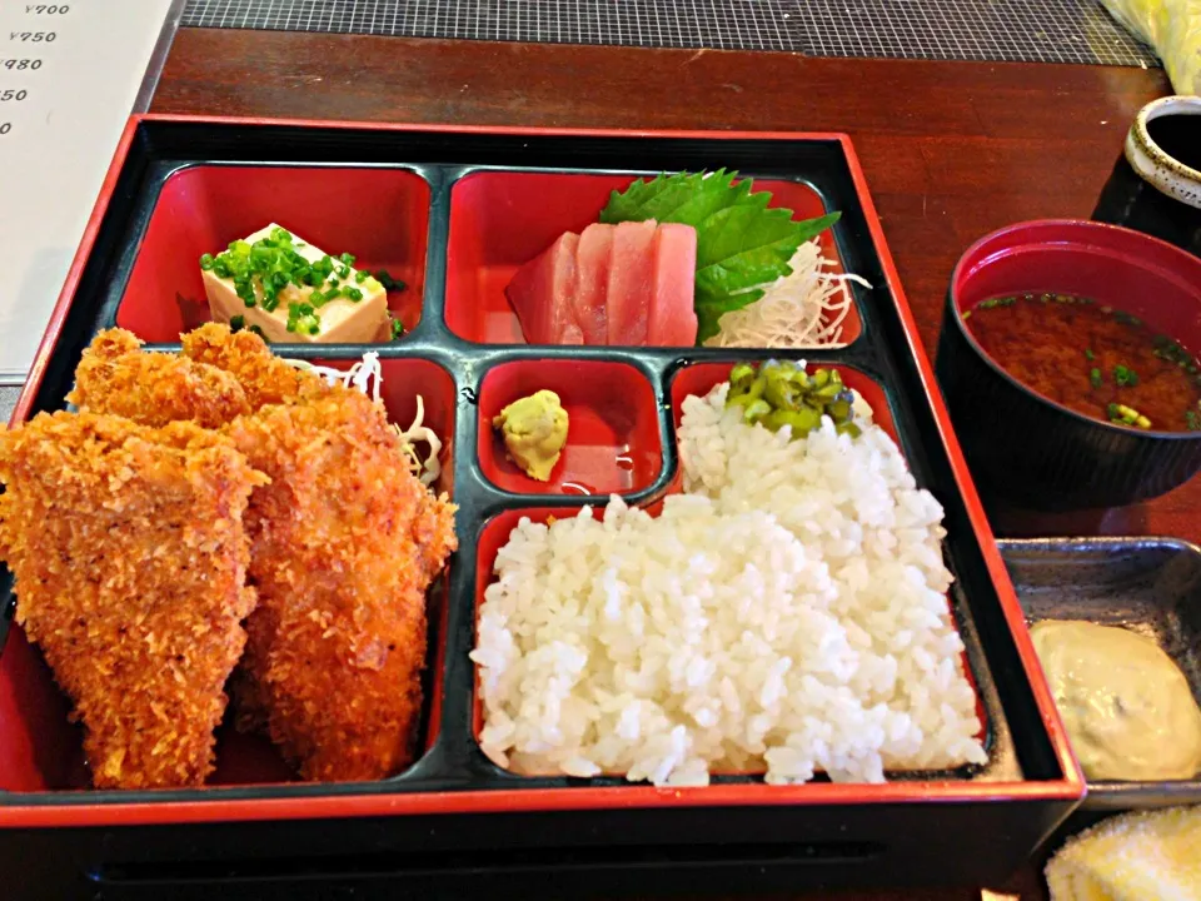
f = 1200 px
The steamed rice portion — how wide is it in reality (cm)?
11.7
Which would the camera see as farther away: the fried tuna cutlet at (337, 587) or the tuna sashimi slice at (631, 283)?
tuna sashimi slice
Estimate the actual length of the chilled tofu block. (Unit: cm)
5.8
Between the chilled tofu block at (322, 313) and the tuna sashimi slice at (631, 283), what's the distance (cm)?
9.7
